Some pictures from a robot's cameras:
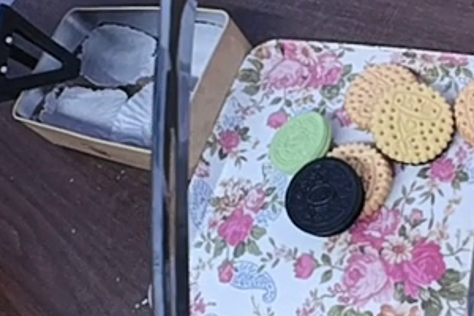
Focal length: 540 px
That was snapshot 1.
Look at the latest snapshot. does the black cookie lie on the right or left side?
right
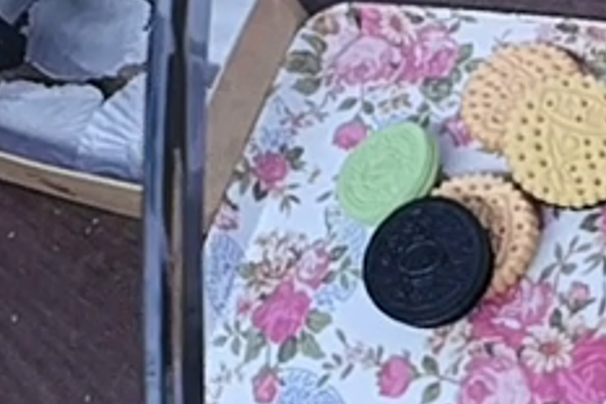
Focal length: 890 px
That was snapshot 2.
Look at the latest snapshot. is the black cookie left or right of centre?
right
